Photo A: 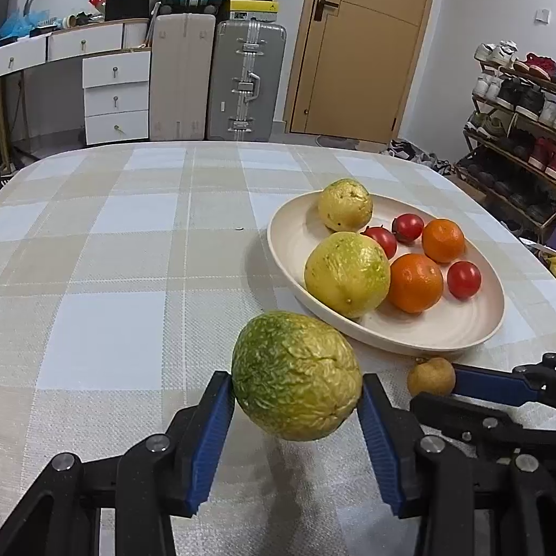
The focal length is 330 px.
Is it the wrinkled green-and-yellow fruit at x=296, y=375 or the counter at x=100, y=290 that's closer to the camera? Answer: the wrinkled green-and-yellow fruit
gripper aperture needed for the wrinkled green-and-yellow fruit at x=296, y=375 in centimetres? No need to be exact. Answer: about 5 centimetres
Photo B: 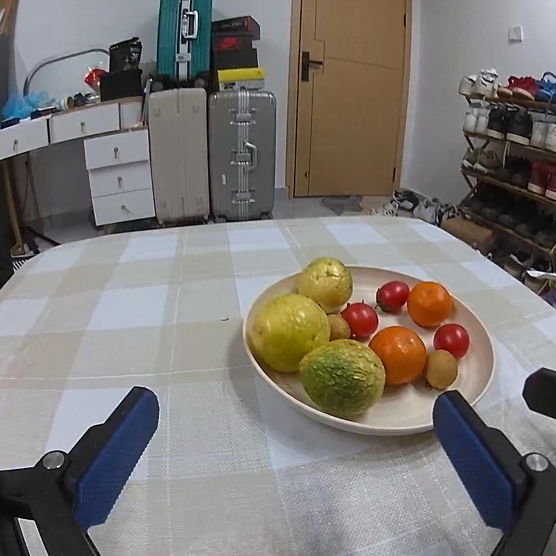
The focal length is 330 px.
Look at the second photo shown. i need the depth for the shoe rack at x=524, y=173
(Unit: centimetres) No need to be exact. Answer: about 122 centimetres
